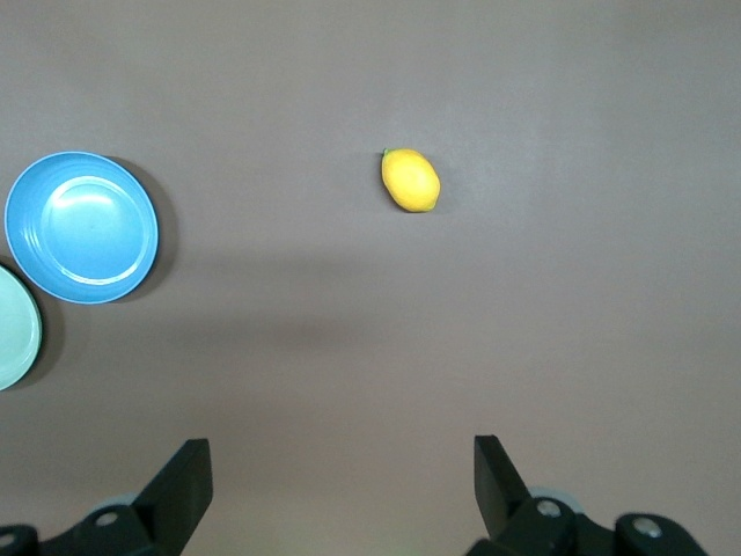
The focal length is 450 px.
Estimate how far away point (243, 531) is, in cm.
66.5
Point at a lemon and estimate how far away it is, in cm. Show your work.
Pixel: (408, 173)
Edge pixels: (411, 150), (411, 211)
Apparent size = 211 - 150 = 61 px
Real size ≈ 7.3 cm
Depth = focal length · real size / apparent size = 450 · 7.3 / 61 = 53.9 cm
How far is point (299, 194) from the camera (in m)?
0.590
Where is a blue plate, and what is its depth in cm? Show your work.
Pixel: (81, 220)
Edge pixels: (81, 152), (81, 302)
Apparent size = 302 - 152 = 150 px
Real size ≈ 19.5 cm
Depth = focal length · real size / apparent size = 450 · 19.5 / 150 = 58.5 cm
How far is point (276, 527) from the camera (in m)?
0.663
